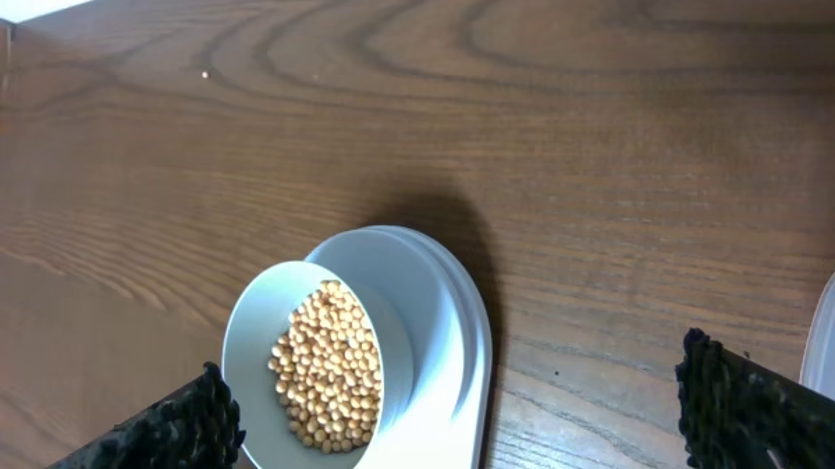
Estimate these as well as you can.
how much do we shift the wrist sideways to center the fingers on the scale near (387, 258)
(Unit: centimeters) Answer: 3.3 to the left
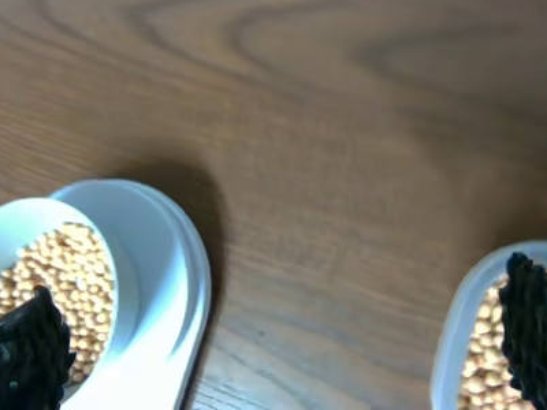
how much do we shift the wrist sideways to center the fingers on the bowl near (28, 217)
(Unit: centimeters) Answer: 14.9 to the left
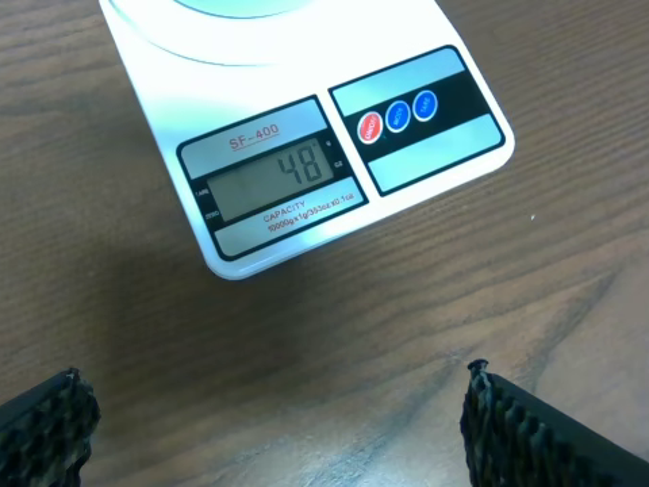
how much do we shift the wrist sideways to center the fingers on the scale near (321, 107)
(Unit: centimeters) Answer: 1.9 to the right
